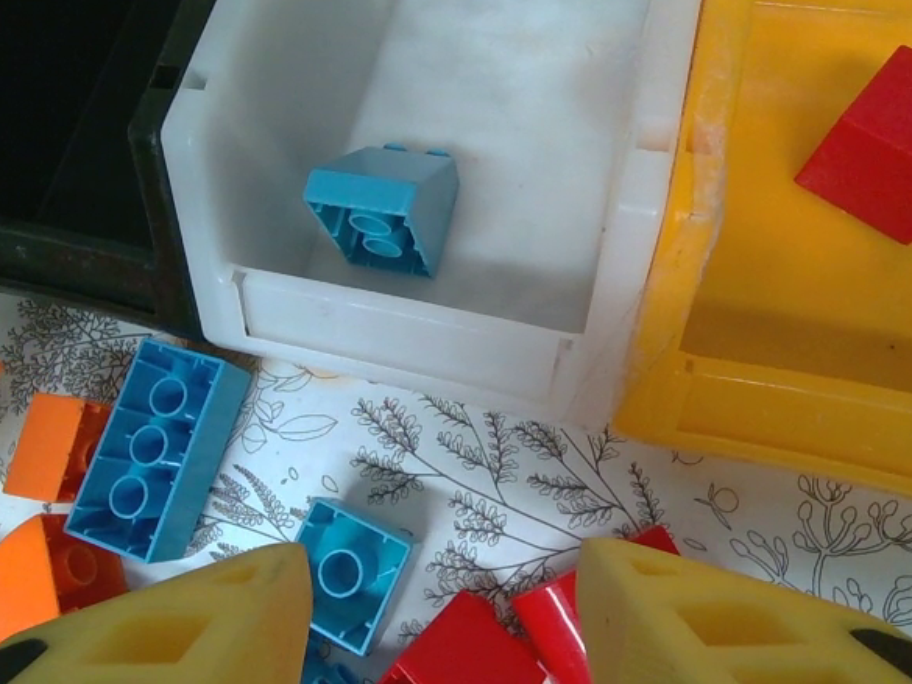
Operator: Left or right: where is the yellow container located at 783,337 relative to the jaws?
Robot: The answer is right.
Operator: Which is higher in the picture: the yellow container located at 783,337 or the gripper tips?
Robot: In the picture, the yellow container located at 783,337 appears higher than the gripper tips.
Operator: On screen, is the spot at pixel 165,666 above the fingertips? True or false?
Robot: False.
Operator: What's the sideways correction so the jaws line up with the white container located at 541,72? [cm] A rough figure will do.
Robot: 4 centimetres right, more or less.
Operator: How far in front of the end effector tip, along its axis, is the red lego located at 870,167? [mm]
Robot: 106 millimetres in the pointing direction.
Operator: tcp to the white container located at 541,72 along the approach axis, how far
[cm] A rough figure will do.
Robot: Looks like 18 centimetres.
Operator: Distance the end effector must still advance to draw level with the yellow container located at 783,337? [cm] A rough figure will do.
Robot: Around 10 centimetres to go.
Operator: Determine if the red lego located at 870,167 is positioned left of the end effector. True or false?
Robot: False.
